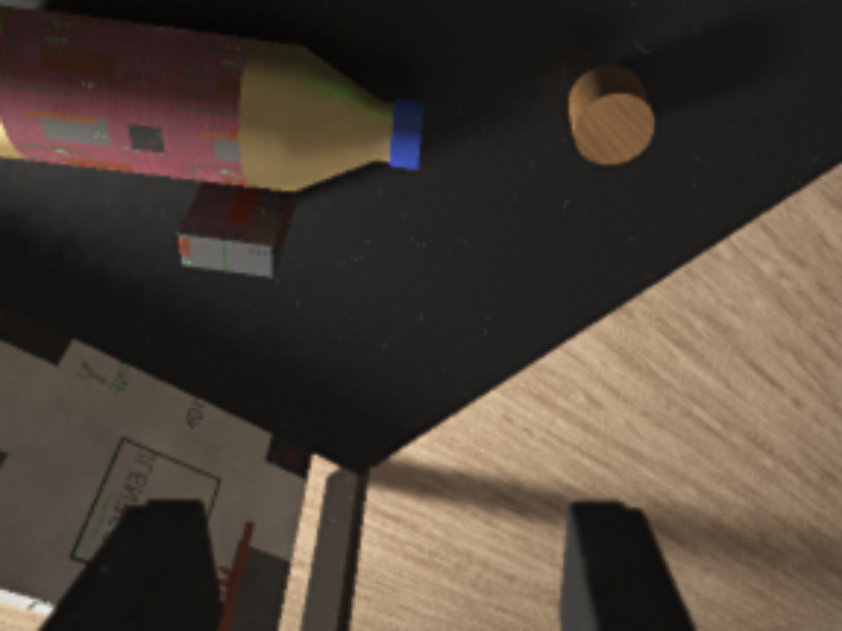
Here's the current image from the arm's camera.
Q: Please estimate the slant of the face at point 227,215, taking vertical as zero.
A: 0°
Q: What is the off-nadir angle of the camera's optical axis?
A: 45°
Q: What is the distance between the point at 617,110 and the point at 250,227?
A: 0.18 m
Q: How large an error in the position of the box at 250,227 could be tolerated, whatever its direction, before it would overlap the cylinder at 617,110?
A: 0.15 m
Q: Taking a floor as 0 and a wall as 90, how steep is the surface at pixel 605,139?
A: 0°
